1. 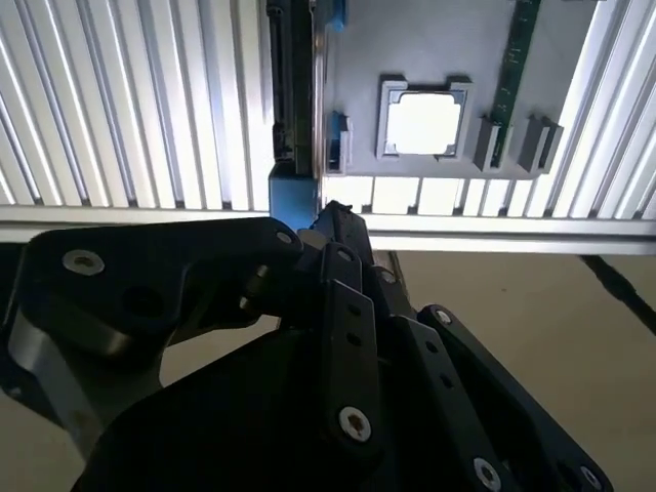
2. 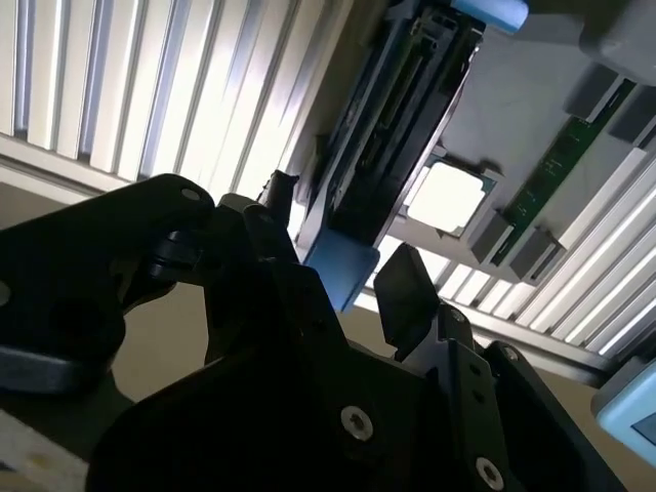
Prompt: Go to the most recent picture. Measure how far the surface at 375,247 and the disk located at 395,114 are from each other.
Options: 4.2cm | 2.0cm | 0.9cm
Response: 4.2cm

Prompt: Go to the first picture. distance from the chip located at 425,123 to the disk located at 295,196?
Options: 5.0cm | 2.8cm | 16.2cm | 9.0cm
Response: 16.2cm

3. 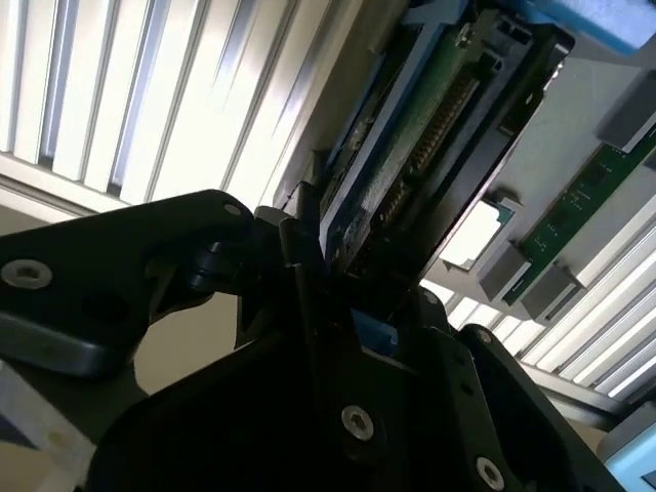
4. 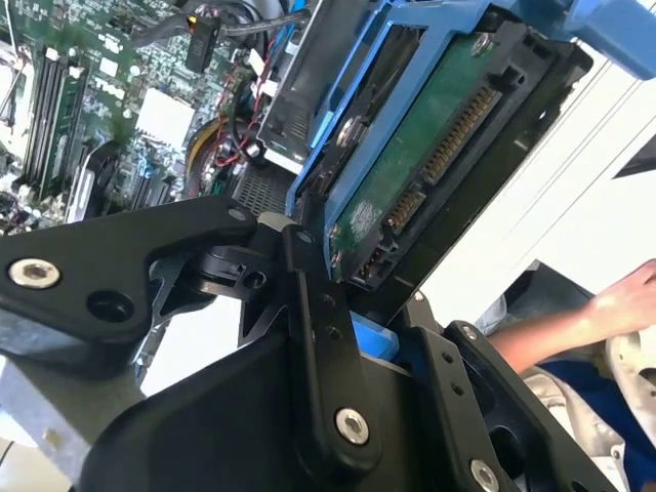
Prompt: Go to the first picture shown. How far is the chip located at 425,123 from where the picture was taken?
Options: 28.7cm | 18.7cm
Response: 28.7cm

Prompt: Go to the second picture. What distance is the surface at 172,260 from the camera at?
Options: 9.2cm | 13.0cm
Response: 9.2cm

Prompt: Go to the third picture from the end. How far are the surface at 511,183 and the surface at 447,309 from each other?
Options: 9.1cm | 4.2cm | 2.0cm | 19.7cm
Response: 19.7cm

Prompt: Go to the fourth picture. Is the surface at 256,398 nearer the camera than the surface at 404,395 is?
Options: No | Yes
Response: Yes

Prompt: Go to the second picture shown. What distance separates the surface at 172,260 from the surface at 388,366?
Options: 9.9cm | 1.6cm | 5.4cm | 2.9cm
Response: 5.4cm

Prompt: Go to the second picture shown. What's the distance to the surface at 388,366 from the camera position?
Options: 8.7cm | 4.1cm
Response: 8.7cm

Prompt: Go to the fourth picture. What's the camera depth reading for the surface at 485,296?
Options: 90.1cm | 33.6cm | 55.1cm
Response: 55.1cm

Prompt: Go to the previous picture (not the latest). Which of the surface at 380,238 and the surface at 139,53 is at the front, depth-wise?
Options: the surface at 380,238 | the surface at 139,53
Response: the surface at 380,238

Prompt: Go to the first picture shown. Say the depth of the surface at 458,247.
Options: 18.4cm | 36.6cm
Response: 36.6cm

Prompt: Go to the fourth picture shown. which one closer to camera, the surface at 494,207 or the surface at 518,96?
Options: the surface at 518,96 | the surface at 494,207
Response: the surface at 518,96

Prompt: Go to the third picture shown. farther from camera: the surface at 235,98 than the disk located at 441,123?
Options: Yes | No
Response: Yes

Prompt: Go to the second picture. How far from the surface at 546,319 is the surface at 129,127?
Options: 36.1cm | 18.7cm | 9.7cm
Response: 36.1cm

